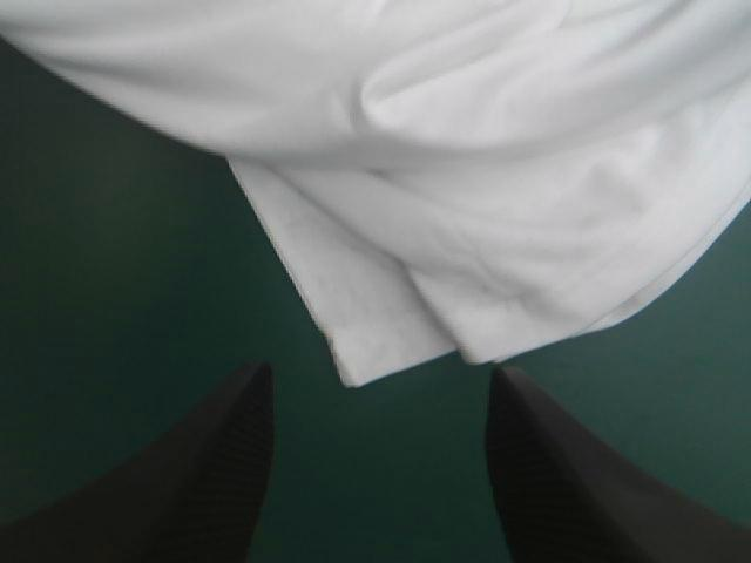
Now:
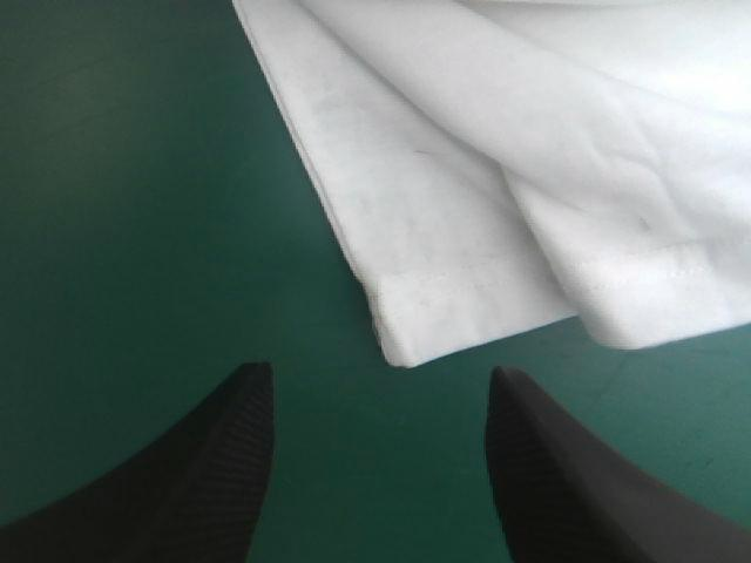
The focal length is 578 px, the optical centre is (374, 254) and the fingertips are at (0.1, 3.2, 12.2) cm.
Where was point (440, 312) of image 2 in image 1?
[375, 348]
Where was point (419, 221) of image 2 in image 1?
[358, 291]
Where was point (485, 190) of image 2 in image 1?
[396, 271]
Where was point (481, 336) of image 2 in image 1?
[404, 363]
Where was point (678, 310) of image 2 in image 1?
[508, 338]
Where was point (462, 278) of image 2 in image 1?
[389, 326]
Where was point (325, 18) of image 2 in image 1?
[286, 176]
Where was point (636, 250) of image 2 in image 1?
[482, 303]
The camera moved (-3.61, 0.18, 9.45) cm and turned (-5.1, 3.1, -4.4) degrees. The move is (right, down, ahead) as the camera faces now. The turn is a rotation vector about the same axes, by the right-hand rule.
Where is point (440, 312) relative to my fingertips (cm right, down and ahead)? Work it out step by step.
In image 1: (375, 348)
Lens distortion: small
Without the rotation = (375, 348) rotated by (5.1, -3.1, 4.4) degrees = (339, 295)
Shift in x = 339 − 440 = -101 px
Pixels from centre = 339 − 374 = -35 px
Depth = (focal length × move right − pixels from centre × move ahead) ÷ shift = (578 × (-3.61) − (-35) × 9.45) ÷ (-101) = (-2086.58 − (-330.75)) ÷ (-101) = -1755.83 ÷ (-101) = 17.4 cm
Right of the camera = (x − centre x) × depth ÷ focal length = (440 − 374) × 17.4 ÷ 578 = 2.0 cm
Down from the camera = (y − centre y) × depth ÷ focal length = (312 − 254) × 17.4 ÷ 578 = 1.7 cm
Offset = (right, down, depth) − fingertips = (2.0, 1.7, 17.4) − (0.1, 3.2, 12.2) = (1.9, -1.5, 5.2) cm
Between the fingers? no
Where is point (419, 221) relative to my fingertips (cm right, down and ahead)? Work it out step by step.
In image 1: (358, 291)
Lens distortion: small
Without the rotation = (358, 291) rotated by (5.1, -3.1, 4.4) degrees = (326, 237)
Shift in x = 326 − 419 = -93 px
Pixels from centre = 326 − 374 = -48 px
Depth = (focal length × move right − pixels from centre × move ahead) ÷ shift = (578 × (-3.61) − (-48) × 9.45) ÷ (-93) = (-2086.58 − (-453.6)) ÷ (-93) = -1632.98 ÷ (-93) = 17.6 cm
Right of the camera = (x − centre x) × depth ÷ focal length = (419 − 374) × 17.6 ÷ 578 = 1.4 cm
Down from the camera = (y − centre y) × depth ÷ focal length = (221 − 254) × 17.6 ÷ 578 = -1.0 cm
Offset = (right, down, depth) − fingertips = (1.4, -1.0, 17.6) − (0.1, 3.2, 12.2) = (1.3, -4.2, 5.4) cm
Between the fingers? no
